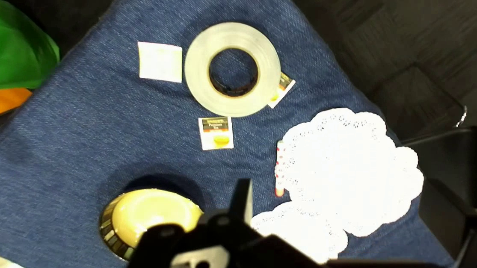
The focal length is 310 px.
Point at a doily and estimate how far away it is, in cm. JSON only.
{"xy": [353, 171], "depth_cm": 67.2}
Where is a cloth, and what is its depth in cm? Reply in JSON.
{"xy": [106, 128], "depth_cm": 53.9}
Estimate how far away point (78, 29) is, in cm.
111.6
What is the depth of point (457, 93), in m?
1.48
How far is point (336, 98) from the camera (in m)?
0.58
